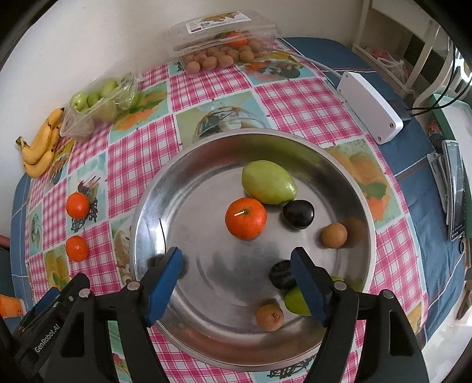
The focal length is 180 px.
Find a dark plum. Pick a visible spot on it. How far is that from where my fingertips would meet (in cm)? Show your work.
Where the fingertips would meet: pixel (236, 252), depth ≈ 12.9 cm
Dark plum: pixel (298, 213), depth ≈ 15.0 cm
Ahead = object depth - fingertip depth = 15.0 - 12.9 = 2.1 cm
Right of the fingertips ≈ 5.4 cm
Down from the fingertips ≈ -2.7 cm
Total distance = √(ahead² + right² + down²) = √(2.1² + 5.4² + (-2.7)²) = 6.4 cm
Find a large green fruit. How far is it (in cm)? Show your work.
Location: (268, 183)
Opposite edges: (242, 168), (295, 197)
Size in the image = √((295 - 242)² + (197 - 168)²) = 60 px
Actual size ≈ 5.4 cm
Depth = focal length · actual size / size in the image = 180 · 5.4 / 60 = 16.2 cm
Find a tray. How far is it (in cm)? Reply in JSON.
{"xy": [314, 167], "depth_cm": 16.6}
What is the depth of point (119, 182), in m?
0.210
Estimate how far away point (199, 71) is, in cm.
25.8
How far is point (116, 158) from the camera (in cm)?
22.2
